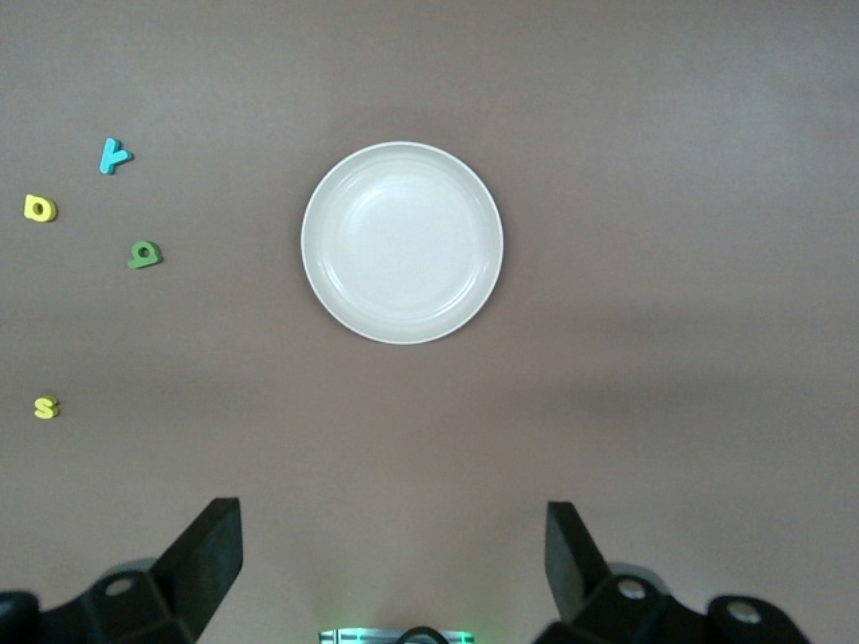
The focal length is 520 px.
Camera-to-beige plate range?
20.8 inches
For a two-finger grasp, how wide is the beige plate?
7.9 inches
